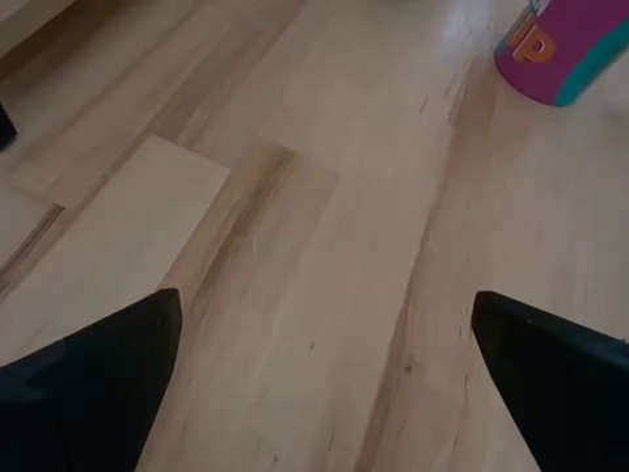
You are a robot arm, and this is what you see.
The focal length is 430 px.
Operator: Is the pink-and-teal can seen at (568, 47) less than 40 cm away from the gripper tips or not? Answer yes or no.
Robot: yes
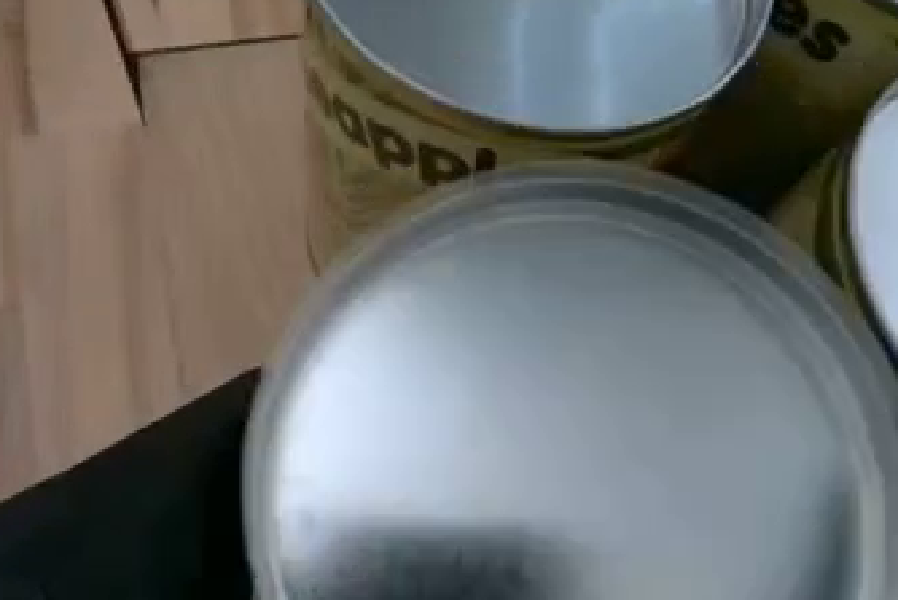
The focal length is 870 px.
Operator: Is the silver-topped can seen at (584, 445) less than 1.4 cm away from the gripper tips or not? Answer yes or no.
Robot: no
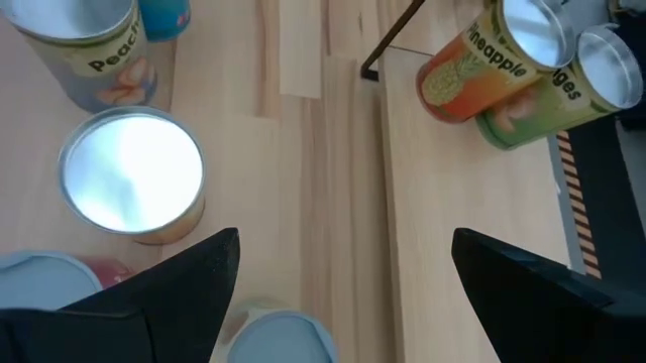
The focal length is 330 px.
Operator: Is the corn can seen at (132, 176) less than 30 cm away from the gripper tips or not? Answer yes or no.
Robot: yes
